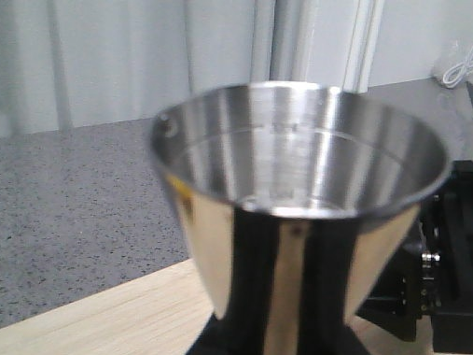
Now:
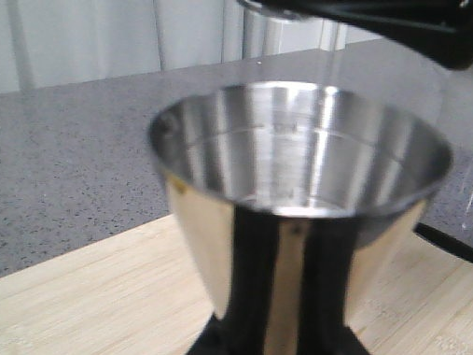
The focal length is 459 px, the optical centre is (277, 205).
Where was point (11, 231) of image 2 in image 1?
[49, 267]
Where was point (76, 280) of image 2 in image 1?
[113, 318]
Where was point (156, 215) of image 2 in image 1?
[186, 254]
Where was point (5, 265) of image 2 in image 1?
[43, 301]
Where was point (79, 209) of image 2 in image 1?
[114, 247]
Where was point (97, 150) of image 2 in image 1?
[130, 189]
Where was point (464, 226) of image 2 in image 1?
out of view
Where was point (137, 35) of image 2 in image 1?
[170, 79]
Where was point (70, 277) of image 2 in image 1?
[107, 315]
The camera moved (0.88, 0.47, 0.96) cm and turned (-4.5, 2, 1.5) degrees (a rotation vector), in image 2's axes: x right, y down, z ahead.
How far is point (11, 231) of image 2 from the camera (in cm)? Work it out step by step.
In image 1: (49, 267)
Lens distortion: small
Without the rotation = (49, 267) rotated by (4.5, -2, -1.5) degrees = (32, 238)
Parallax in x = 32 − 11 = 21 px
Pixels from centre = 32 − 277 = -245 px
Depth = (focal length × move right − pixels from centre × move ahead) / parallax = (459 × 0.88 − (-245) × 0.96) / 21 = (403.92 − (-235.2)) / 21 = 639.12 / 21 = 30.4 cm
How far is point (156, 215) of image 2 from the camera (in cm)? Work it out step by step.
In image 1: (186, 254)
Lens distortion: small
Without the rotation = (186, 254) rotated by (4.5, -2, -1.5) degrees = (171, 221)
Parallax in x = 171 − 156 = 15 px
Pixels from centre = 171 − 277 = -106 px
Depth = (focal length × move right − pixels from centre × move ahead) / parallax = (459 × 0.88 − (-106) × 0.96) / 15 = (403.92 − (-101.76)) / 15 = 505.68 / 15 = 33.7 cm
